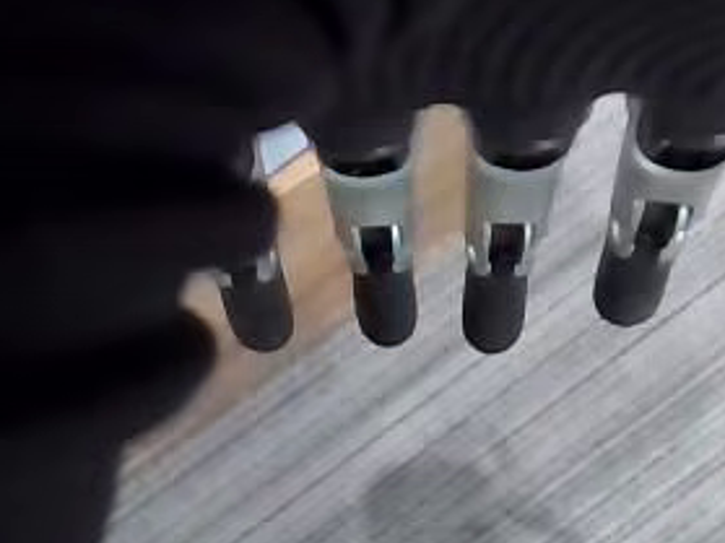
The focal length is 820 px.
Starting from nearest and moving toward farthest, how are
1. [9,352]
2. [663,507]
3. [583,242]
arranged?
[9,352], [663,507], [583,242]

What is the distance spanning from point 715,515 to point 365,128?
0.53m

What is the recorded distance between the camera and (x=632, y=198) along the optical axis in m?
0.14

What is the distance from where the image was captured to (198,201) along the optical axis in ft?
0.21

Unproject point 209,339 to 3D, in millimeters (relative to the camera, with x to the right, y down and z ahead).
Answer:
(-13, 6, 71)

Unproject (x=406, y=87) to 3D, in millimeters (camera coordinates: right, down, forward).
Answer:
(5, -19, 92)

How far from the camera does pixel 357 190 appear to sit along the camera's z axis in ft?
0.52

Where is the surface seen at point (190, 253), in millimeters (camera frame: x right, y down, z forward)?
(-13, -1, 66)

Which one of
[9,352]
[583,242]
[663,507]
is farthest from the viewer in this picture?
[583,242]

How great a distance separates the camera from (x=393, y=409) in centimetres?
61.1

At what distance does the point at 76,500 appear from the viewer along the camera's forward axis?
0.06 metres

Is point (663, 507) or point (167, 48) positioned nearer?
point (167, 48)

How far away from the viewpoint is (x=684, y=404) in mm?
574

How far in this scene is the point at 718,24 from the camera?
9.1 centimetres

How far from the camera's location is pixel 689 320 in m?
0.60

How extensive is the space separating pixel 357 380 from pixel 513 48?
54.2 centimetres

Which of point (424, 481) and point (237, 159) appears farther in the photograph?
point (424, 481)

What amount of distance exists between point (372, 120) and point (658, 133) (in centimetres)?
4.3

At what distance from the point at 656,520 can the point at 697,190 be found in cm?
47.2

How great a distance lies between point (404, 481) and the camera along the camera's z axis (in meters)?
0.59

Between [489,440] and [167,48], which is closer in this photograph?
[167,48]

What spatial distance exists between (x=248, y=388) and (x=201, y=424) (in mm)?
44

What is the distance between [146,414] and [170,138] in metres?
0.02
